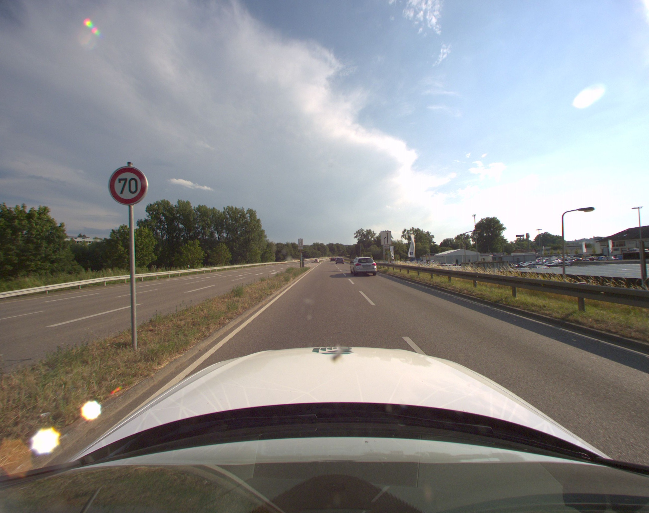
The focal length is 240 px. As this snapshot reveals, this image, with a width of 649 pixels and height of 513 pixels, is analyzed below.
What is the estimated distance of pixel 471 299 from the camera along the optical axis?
8232 mm

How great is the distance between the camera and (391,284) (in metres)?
13.0

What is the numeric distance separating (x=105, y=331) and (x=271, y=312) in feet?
11.9

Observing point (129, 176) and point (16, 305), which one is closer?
point (129, 176)

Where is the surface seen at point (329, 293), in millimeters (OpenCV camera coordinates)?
(36, 1597, 10310)

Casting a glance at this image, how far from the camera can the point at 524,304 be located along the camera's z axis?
6.53 metres

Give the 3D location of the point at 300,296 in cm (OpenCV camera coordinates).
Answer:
(-111, 158, 935)

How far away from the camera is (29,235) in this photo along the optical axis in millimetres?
25009

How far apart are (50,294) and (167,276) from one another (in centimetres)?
1491

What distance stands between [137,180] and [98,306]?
352 inches

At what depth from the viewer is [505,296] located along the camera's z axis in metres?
7.52

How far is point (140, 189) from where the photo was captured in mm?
3872

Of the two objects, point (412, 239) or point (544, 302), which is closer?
point (544, 302)

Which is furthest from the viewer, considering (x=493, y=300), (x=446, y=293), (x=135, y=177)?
(x=446, y=293)

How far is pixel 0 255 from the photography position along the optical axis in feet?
77.7

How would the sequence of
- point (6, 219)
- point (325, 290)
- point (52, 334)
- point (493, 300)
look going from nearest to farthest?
point (52, 334) → point (493, 300) → point (325, 290) → point (6, 219)

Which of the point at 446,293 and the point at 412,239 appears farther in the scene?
the point at 412,239

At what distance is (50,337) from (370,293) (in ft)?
29.5

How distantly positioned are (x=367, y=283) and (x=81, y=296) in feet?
54.0

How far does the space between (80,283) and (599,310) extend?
27.5 metres

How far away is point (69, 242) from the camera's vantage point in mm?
28865

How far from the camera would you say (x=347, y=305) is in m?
7.54

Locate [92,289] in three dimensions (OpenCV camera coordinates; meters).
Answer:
(-17.75, 2.56, 18.21)
